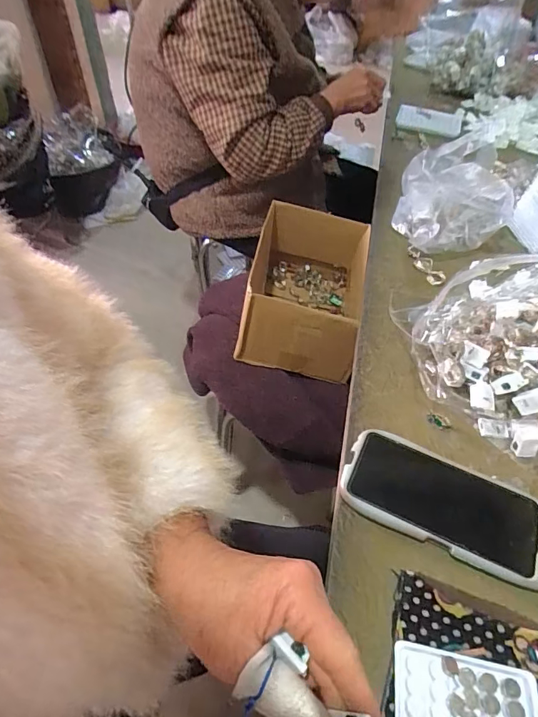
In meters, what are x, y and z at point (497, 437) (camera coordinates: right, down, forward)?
(0.229, 0.079, 0.431)

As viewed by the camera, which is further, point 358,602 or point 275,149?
point 275,149

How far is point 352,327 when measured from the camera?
614 mm

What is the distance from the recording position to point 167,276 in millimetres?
1586

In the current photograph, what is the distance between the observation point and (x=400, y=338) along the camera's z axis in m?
0.516

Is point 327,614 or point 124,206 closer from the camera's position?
point 327,614

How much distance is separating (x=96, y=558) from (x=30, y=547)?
34mm

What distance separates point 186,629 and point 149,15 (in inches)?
34.20

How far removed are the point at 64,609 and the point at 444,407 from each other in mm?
382

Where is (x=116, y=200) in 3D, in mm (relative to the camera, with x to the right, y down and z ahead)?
(-625, -645, 1750)

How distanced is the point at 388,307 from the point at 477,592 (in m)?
0.322

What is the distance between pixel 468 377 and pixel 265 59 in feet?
2.143

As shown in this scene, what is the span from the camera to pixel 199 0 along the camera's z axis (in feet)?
2.218

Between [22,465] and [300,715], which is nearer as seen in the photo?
[22,465]

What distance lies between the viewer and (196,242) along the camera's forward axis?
1108mm

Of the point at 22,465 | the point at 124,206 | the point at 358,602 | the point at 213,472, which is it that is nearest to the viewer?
the point at 22,465

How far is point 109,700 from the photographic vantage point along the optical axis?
215mm

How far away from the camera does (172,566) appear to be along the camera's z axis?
0.788 feet

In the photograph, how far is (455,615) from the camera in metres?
0.325

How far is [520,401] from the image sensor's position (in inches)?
16.17

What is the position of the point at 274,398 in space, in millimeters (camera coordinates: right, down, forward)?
(9, 66, 701)

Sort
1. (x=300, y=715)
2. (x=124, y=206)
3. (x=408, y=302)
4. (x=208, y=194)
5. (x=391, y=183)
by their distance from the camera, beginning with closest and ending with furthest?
(x=300, y=715), (x=408, y=302), (x=391, y=183), (x=208, y=194), (x=124, y=206)

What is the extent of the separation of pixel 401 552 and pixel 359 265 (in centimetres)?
60.1
